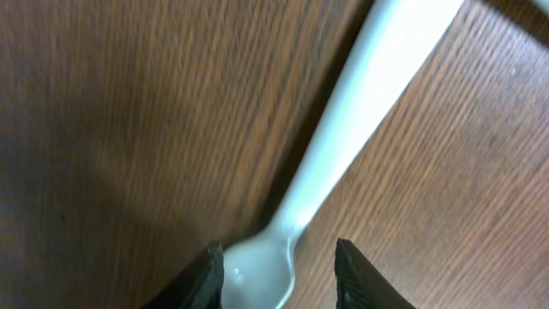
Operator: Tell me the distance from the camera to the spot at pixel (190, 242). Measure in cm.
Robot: Approx. 12.3 centimeters
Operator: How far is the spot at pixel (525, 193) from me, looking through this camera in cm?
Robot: Approx. 9.9 centimeters
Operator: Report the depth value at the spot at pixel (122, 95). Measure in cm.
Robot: Approx. 10.5 centimeters
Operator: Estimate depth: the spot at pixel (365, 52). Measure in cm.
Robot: Approx. 8.7 centimeters
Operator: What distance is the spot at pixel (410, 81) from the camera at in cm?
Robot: Approx. 9.2 centimeters
